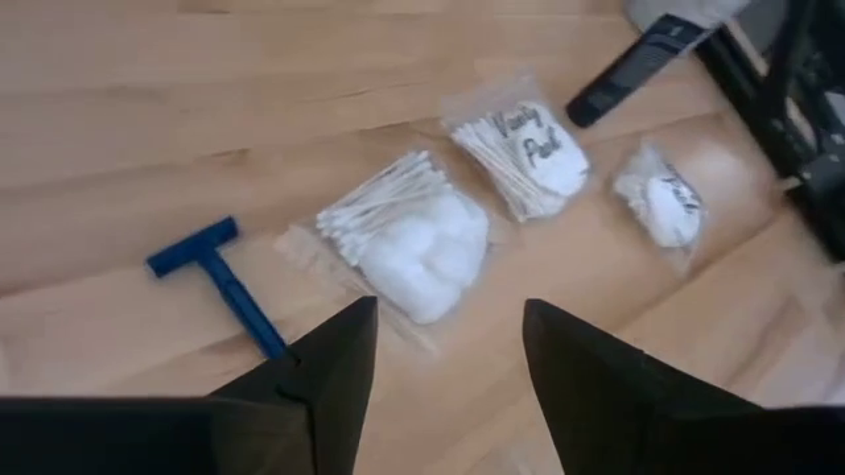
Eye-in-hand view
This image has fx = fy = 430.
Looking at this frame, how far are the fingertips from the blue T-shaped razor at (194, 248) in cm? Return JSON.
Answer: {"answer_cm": 13.5}
